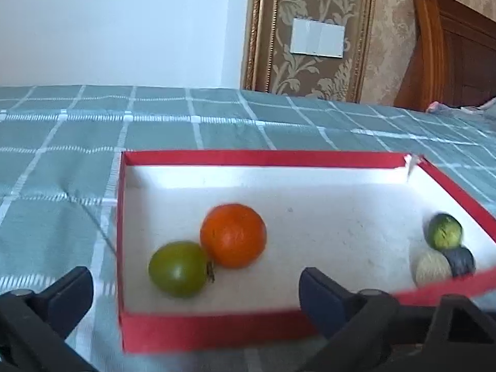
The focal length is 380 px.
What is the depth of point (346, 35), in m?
0.930
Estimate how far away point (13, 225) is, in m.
0.270
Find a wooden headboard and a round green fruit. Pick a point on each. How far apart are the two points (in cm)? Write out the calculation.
Wooden headboard: pixel (468, 59), depth ≈ 110.5 cm
Round green fruit: pixel (180, 267), depth ≈ 20.6 cm
Offset in the image plane ≈ 113.0 cm
Depth offset = 110.5 - 20.6 = 89.9 cm
Total distance = √(offset in the image plane² + depth offset²) = √(113.0² + 89.9²) = 144.4 cm
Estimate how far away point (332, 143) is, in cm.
48.6
